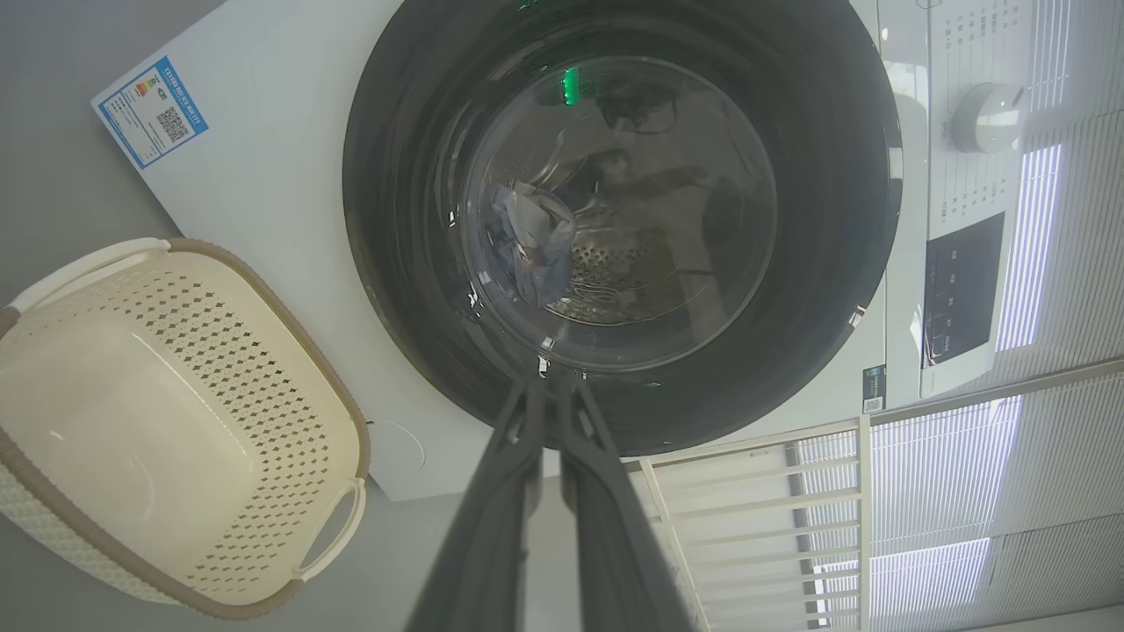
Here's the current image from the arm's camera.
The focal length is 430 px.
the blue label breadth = 7 cm
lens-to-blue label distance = 37 cm
